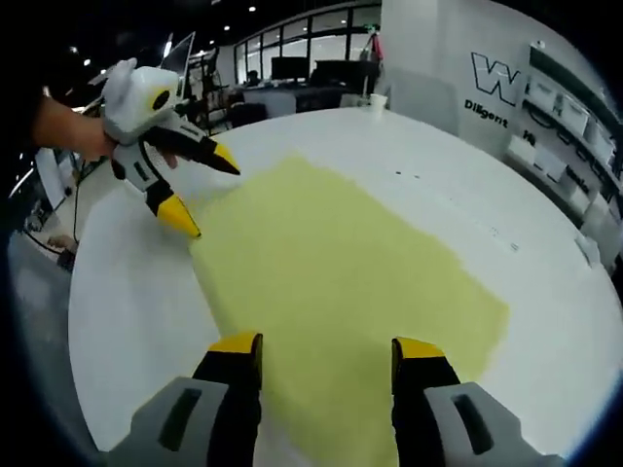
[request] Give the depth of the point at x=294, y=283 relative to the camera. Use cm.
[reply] 16.7 cm
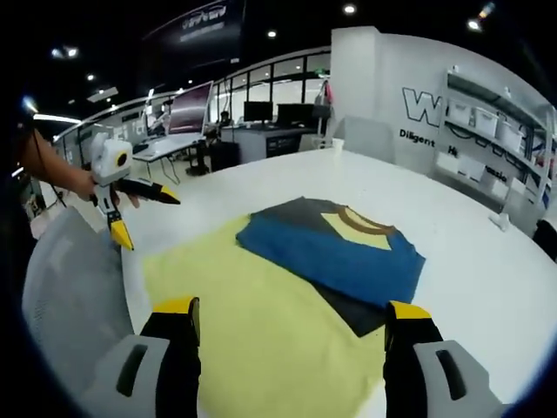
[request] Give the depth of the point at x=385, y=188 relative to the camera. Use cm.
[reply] 56.7 cm
